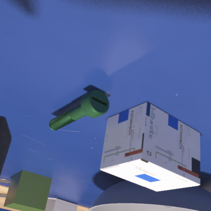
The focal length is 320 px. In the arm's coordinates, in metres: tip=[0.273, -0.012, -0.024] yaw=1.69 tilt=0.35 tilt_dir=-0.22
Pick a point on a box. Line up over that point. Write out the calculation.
Box: at (151, 149)
Spot straight below the gripper: (143, 22)
Offset right in the image ≈ 0.017 m
Offset up in the image ≈ -0.085 m
Image right, in the arm's axes = (cos(yaw), sin(yaw)) = (cos(1.69), sin(1.69)) = (-0.119, 0.993)
Image up, in the arm's axes = (-sin(yaw), cos(yaw)) = (-0.993, -0.119)
Move = offset right × image right + offset up × image up = 0.017 × (-0.119, 0.993) + (-0.085) × (-0.993, -0.119) = (0.082, 0.027) m
Goal = tip + move = (0.273, -0.012) + (0.082, 0.027) = (0.355, 0.015) m
Length of the move = √(0.082² + 0.027²) = 0.086 m
Lined up to begin with (within 0.02 m)? 0.086 ≥ 0.02, so no
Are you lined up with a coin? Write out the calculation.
Coin: at (4, 180)
Spot straight below the gripper: (143, 22)
Offset right in the image ≈ -0.182 m
Offset up in the image ≈ -0.371 m
Image right, in the arm's axes = (cos(yaw), sin(yaw)) = (cos(1.69), sin(1.69)) = (-0.119, 0.993)
Image up, in the arm's axes = (-sin(yaw), cos(yaw)) = (-0.993, -0.119)
Move = offset right × image right + offset up × image up = -0.182 × (-0.119, 0.993) + (-0.371) × (-0.993, -0.119) = (0.390, -0.137) m
Goal = tip + move = (0.273, -0.012) + (0.390, -0.137) = (0.663, -0.149) m
Length of the move = √(0.390² + (-0.137)²) = 0.413 m
Lined up (within 0.02 m)? 0.413 ≥ 0.02, so no
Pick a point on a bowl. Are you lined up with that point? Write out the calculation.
Bowl: at (151, 197)
Spot straight below the gripper: (143, 22)
Offset right in the image ≈ 0.031 m
Offset up in the image ≈ -0.209 m
Image right, in the arm's axes = (cos(yaw), sin(yaw)) = (cos(1.69), sin(1.69)) = (-0.119, 0.993)
Image up, in the arm's axes = (-sin(yaw), cos(yaw)) = (-0.993, -0.119)
Move = offset right × image right + offset up × image up = 0.031 × (-0.119, 0.993) + (-0.209) × (-0.993, -0.119) = (0.204, 0.056) m
Goal = tip + move = (0.273, -0.012) + (0.204, 0.056) = (0.477, 0.044) m
Length of the move = √(0.204² + 0.056²) = 0.212 m
Lined up (within 0.02 m)? 0.212 ≥ 0.02, so no
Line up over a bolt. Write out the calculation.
Bolt: at (88, 107)
Spot straight below the gripper: (143, 22)
Offset right in the image ≈ -0.030 m
Offset up in the image ≈ -0.069 m
Image right, in the arm's axes = (cos(yaw), sin(yaw)) = (cos(1.69), sin(1.69)) = (-0.119, 0.993)
Image up, in the arm's axes = (-sin(yaw), cos(yaw)) = (-0.993, -0.119)
Move = offset right × image right + offset up × image up = -0.030 × (-0.119, 0.993) + (-0.069) × (-0.993, -0.119) = (0.072, -0.022) m
Goal = tip + move = (0.273, -0.012) + (0.072, -0.022) = (0.345, -0.034) m
Length of the move = √(0.072² + (-0.022)²) = 0.075 m
Lined up to begin with (within 0.02 m)? 0.075 ≥ 0.02, so no
